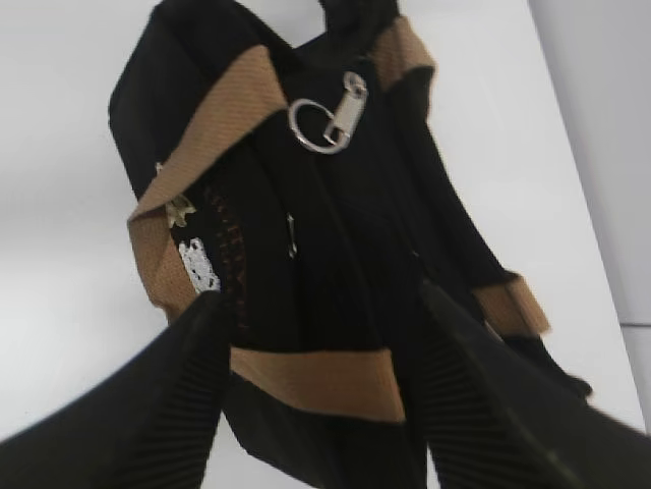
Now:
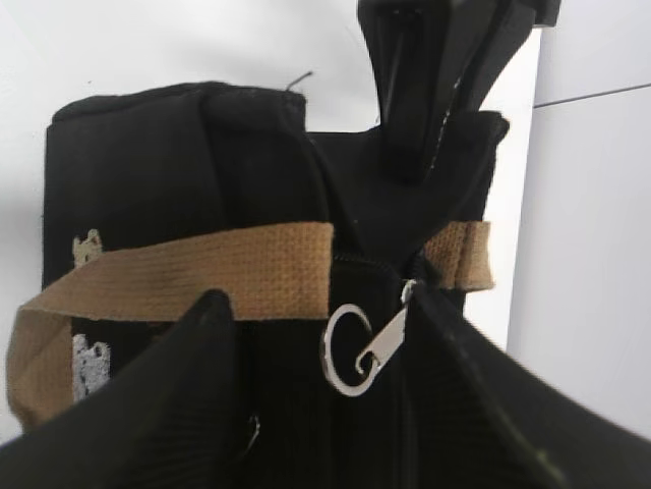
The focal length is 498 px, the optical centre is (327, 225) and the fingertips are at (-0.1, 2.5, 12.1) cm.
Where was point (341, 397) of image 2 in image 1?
[319, 154]
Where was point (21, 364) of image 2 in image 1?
[152, 276]
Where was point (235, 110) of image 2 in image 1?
[177, 3]
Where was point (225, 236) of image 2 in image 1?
[211, 94]
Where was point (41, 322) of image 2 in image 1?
[148, 234]
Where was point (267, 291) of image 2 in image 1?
[244, 109]
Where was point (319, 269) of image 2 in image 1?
[267, 76]
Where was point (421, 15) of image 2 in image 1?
out of view
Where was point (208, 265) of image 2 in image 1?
[210, 118]
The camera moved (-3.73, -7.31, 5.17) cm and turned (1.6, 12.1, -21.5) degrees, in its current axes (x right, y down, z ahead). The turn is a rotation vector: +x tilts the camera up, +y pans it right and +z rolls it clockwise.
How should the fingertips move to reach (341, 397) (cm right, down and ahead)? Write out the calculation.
In image 1: (319, 154)
Lens distortion: small
Without the rotation = (319, 154) rotated by (-1.6, -12.1, 21.5) degrees = (239, 149)
Disparity in y = 149 - 397 = -248 px
Pixels from centre = 149 - 225 = -76 px
Depth = (focal length * move down - pixels from centre * move ahead) / disparity = (498 * (-7.31) - (-76) * 5.17) / (-248) = (-3640.38 - (-392.92)) / (-248) = -3247.46 / (-248) = 13.1 cm
Right of the camera = (x - centre x) * depth / focal length = (341 - 327) * 13.1 / 498 = 0.4 cm
Down from the camera = (y - centre y) * depth / focal length = (397 - 225) * 13.1 / 498 = 4.5 cm
From the fingertips = (right, down, depth) - fingertips = (0.4, 4.5, 13.1) - (-0.1, 2.5, 12.1) = (0.5, 2.0, 1.0) cm
Would closing now pinch that exact spot? no
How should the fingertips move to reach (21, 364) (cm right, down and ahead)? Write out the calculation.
In image 1: (152, 276)
Lens distortion: small
Without the rotation = (152, 276) rotated by (-1.6, -12.1, 21.5) degrees = (14, 200)
Disparity in y = 200 - 364 = -164 px
Pixels from centre = 200 - 225 = -25 px
Depth = (focal length * move down - pixels from centre * move ahead) / disparity = (498 * (-7.31) - (-25) * 5.17) / (-164) = (-3640.38 - (-129.25)) / (-164) = -3511.13 / (-164) = 21.4 cm
Right of the camera: about -13.0 cm
Down from the camera: about 5.9 cm
From the fingertips = (right, down, depth) - fingertips = (-13.0, 5.9, 21.4) - (-0.1, 2.5, 12.1) = (-12.9, 3.4, 9.3) cm
Would closing now pinch that exact spot? no
